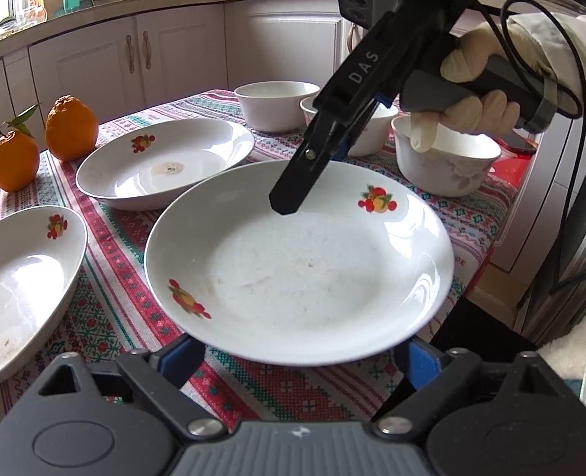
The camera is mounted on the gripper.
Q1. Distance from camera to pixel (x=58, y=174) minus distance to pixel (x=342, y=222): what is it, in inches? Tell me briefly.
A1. Approximately 4.5 in.

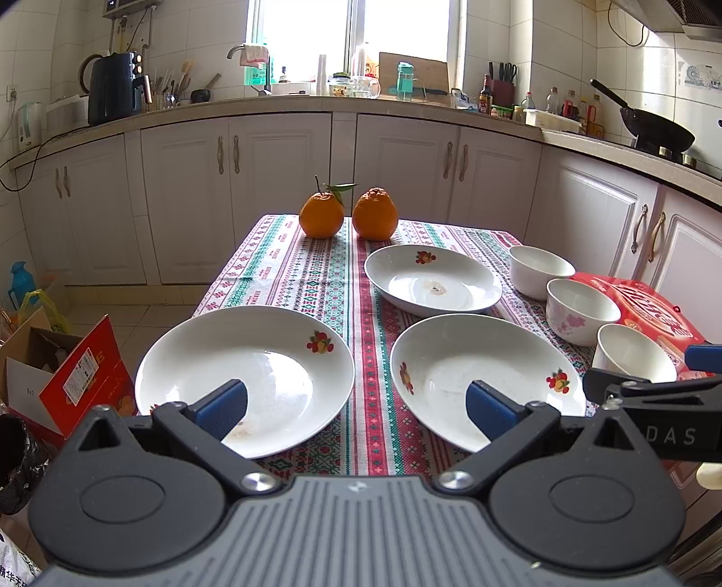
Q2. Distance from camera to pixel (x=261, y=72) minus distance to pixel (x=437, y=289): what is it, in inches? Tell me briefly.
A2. Approximately 32.3 in.

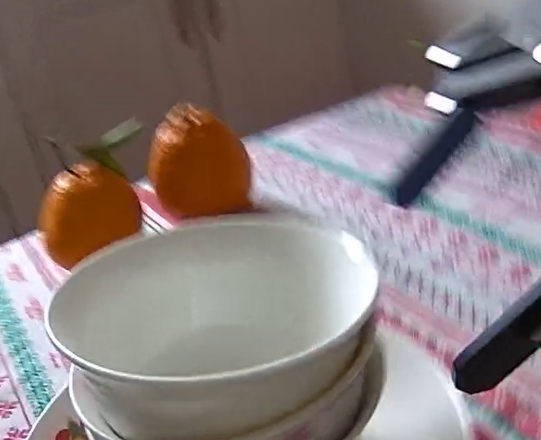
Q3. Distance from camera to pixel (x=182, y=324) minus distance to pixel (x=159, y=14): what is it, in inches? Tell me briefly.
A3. Approximately -34.3 in.

